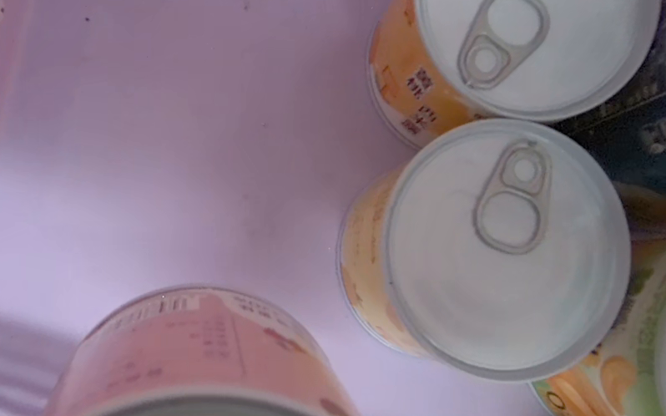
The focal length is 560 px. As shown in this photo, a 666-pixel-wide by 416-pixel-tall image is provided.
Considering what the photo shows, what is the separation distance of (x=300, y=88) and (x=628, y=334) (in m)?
0.144

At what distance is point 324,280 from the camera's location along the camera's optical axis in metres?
0.240

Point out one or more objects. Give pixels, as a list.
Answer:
- pink can [185,371]

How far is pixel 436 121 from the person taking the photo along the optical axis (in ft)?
0.722

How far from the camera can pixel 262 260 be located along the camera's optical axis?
0.777 feet

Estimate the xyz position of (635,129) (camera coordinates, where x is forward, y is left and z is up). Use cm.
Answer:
(21.1, -9.5, 2.3)

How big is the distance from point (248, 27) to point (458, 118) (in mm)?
99

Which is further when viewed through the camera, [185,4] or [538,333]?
[185,4]

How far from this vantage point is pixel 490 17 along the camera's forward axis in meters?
0.198

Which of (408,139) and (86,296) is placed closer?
(86,296)

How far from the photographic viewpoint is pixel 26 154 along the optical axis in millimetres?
223

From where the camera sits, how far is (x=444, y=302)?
185mm

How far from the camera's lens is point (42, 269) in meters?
0.219

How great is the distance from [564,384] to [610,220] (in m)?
0.061

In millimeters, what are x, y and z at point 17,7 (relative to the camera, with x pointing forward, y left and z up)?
(223, 135, 81)

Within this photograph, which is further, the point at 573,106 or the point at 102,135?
the point at 102,135

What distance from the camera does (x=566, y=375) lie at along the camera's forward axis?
0.218 meters

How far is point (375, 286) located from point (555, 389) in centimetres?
8.6
